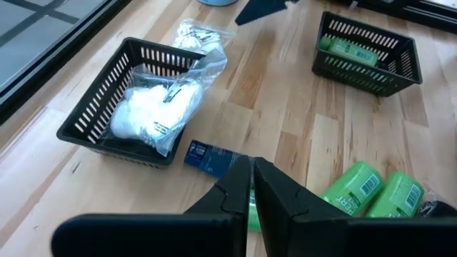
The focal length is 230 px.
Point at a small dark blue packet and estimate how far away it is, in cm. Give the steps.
Location: (210, 158)
Opposite edges: (208, 173), (216, 147)
Size in pixels = sqrt((216 - 208)**2 + (173 - 147)**2) = 27 px
True size ~ 3.1 cm
Distance = focal length * true size / size in pixels = 230 * 3.1 / 27 = 26.4 cm
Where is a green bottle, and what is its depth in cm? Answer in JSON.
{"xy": [355, 188], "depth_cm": 25.7}
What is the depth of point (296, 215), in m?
0.06
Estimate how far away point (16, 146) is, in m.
0.26
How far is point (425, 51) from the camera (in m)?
0.47
